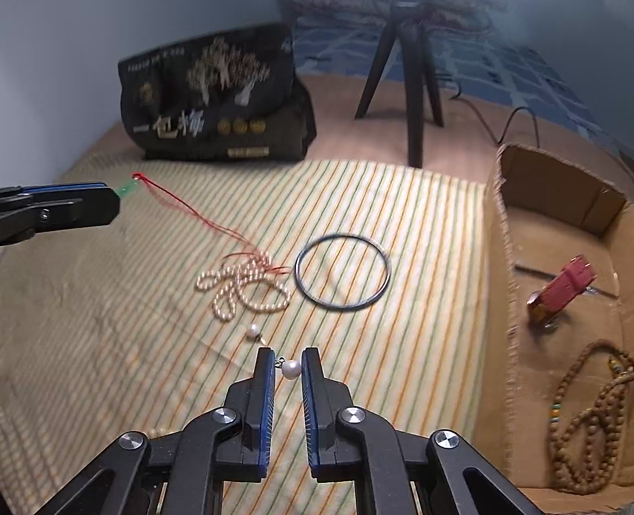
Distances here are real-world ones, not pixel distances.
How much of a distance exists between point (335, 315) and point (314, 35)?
0.923m

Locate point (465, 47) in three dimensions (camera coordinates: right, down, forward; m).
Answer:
(0.461, -0.634, 0.675)

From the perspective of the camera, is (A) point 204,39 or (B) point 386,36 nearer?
(A) point 204,39

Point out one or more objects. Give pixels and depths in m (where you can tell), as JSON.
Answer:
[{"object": "pearl necklace", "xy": [245, 286]}, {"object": "pearl earring", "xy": [290, 368]}, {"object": "cardboard box", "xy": [499, 256], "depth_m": 0.165}, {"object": "dark bangle", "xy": [342, 275]}, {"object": "red strap", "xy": [564, 288]}]

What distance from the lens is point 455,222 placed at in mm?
241

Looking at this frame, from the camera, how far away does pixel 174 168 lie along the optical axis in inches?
12.74

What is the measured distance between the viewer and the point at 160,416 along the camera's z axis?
162 mm

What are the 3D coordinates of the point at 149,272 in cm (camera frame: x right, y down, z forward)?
(-14.5, 1.1, 23.7)

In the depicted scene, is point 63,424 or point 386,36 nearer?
point 63,424

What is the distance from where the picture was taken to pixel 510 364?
11.0cm

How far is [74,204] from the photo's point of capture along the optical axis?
0.321ft

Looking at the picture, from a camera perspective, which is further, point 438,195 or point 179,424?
point 438,195

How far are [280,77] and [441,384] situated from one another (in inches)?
10.91

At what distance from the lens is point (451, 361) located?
172mm

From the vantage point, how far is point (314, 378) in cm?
9.1

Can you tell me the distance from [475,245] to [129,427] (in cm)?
29.6

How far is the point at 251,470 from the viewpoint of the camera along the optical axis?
0.058m

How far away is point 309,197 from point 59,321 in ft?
0.899
